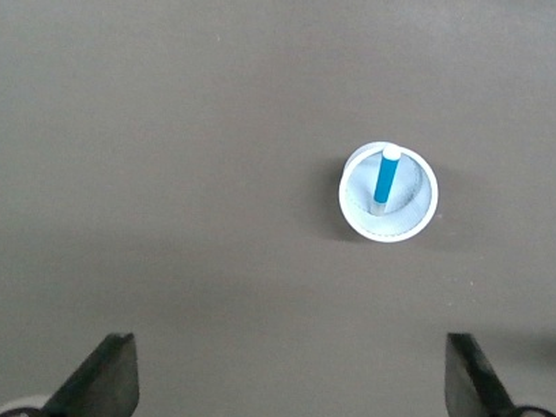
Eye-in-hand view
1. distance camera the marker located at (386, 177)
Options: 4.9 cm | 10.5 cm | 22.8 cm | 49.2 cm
49.2 cm
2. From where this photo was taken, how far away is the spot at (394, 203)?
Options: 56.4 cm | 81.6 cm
56.4 cm
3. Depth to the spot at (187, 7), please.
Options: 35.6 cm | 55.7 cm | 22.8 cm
55.7 cm
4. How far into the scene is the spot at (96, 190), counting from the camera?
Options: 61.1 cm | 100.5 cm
61.1 cm
